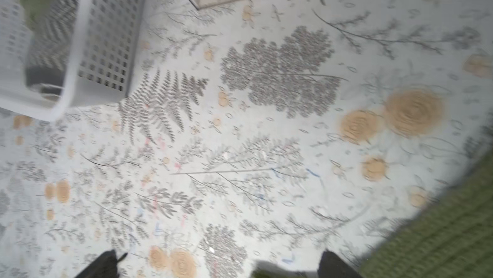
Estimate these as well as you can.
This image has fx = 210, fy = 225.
**Is the white perforated basket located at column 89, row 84 less than 20 inches from the gripper's fingertips? Reply YES or NO.**
YES

**How far above or below the gripper's pointing line does the knit located at column 445, row 269 sit in the in-hand camera?**
2.4 inches down

**How far does the hand have to reach forward to get level with the knit located at column 445, row 269?**
about 1.6 inches

**Quick one: lateral offset from the jaws to the knit located at column 445, row 269?**
6.7 inches to the right

